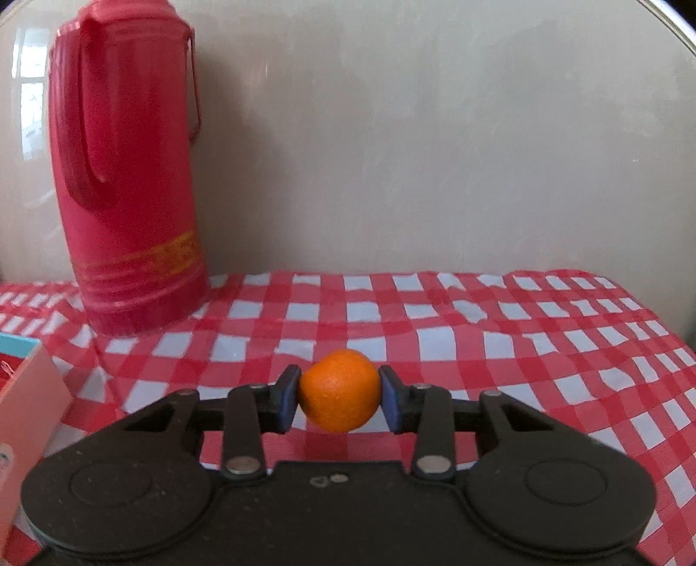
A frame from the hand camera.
Prompt: closer one? the spot at x=299, y=252 / the tall red thermos flask at x=125, y=174
Reply in plain English.
Response: The tall red thermos flask at x=125, y=174, I think.

Prompt: Depth estimate for the spot at x=367, y=32, please. In centimeters, please. Reply in plain English.
Response: Approximately 26.7 centimetres.

Prompt: In this image, which is closer: the spot at x=113, y=355 or the spot at x=65, y=304? Reply in plain English.
Response: The spot at x=113, y=355 is closest.

Prompt: What is the depth value of the spot at x=429, y=483, in centimeters? Reply in plain English.
Response: 5.1 centimetres, roughly.

Prompt: I want to know how far the spot at x=512, y=94 is from the camera. In centimeters, please. Reply in plain English.
Response: Around 29.5 centimetres.

Prompt: Camera distance of the spot at x=79, y=176, in centimeters? Reply in plain English.
Response: Somewhere near 16.8 centimetres.

